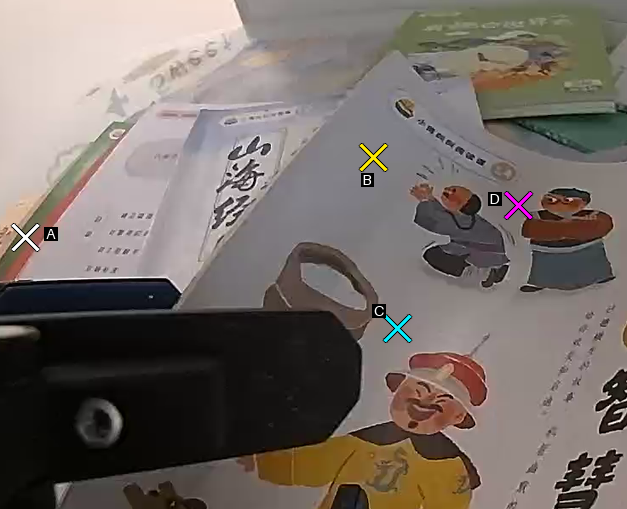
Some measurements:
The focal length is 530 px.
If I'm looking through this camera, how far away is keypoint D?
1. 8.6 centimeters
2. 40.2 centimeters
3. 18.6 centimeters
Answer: 3
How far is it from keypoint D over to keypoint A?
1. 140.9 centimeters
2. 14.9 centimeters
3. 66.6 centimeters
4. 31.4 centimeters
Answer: 4
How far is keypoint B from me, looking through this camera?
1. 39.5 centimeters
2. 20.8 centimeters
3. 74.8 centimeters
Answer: 2
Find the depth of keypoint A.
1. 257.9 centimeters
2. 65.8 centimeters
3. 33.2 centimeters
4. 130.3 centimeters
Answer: 3
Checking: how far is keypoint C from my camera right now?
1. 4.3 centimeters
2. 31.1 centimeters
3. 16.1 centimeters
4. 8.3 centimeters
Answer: 3
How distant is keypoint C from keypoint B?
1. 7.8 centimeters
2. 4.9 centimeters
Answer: 1
